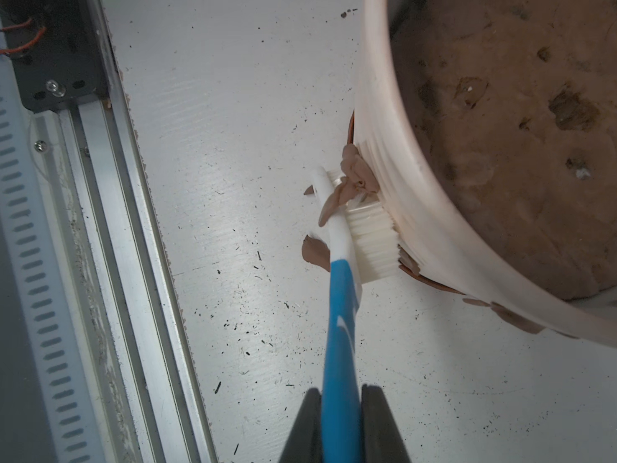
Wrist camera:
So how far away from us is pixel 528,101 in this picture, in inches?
Its depth is about 4.6 inches.
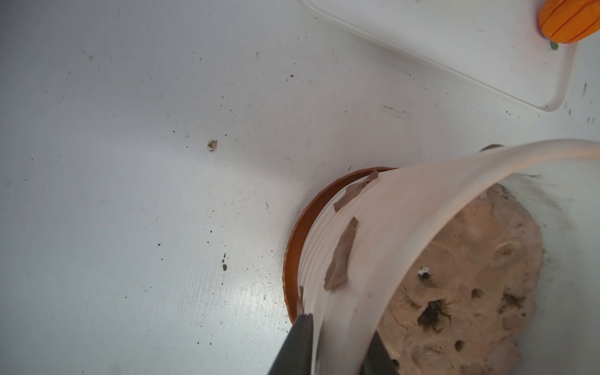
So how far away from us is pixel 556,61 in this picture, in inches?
Its depth is about 10.2 inches.
